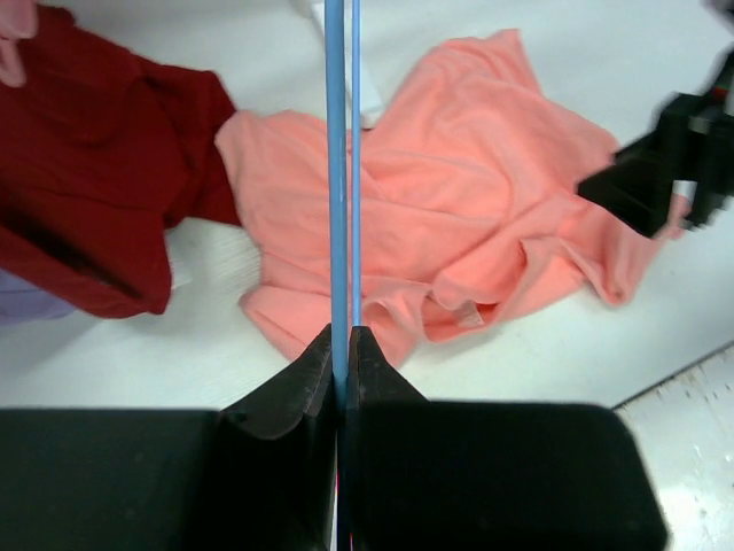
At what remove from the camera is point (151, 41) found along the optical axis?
1.579 ft

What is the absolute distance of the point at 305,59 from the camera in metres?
0.493

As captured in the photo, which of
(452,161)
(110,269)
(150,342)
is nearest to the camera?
(110,269)

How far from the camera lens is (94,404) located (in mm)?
412

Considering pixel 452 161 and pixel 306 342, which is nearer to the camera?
pixel 306 342

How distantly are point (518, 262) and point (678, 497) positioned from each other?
283 millimetres

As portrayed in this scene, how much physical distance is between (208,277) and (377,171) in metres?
0.199

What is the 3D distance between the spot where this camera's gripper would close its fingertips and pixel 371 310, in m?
0.261

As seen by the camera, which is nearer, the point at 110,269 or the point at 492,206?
the point at 110,269

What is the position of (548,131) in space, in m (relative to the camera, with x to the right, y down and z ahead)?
(0.191, -0.154, 0.456)

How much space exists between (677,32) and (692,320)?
1.159 ft

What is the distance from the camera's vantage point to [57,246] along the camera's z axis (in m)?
0.258

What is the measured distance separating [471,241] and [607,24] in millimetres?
340

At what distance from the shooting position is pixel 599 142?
444 millimetres

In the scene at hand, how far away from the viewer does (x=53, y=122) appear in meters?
0.329

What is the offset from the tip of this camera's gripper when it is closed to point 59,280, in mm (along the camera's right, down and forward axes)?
(-185, -18, 129)

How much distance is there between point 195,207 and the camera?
0.444 m

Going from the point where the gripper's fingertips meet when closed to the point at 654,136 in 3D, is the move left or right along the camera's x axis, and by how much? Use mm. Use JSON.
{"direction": "right", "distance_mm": 190}

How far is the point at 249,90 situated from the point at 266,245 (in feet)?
0.598

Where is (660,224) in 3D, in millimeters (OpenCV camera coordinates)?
(212, -41, 316)

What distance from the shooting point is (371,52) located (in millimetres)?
501

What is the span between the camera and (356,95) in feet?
1.513

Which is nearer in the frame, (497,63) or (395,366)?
(395,366)

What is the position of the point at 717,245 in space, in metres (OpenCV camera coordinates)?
(0.398, -0.042, 0.496)

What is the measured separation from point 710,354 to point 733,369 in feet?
0.085

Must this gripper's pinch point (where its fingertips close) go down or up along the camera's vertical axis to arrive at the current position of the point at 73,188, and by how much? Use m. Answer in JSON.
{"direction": "up", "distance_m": 0.073}

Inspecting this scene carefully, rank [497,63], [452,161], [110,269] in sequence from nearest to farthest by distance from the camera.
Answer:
[110,269]
[452,161]
[497,63]
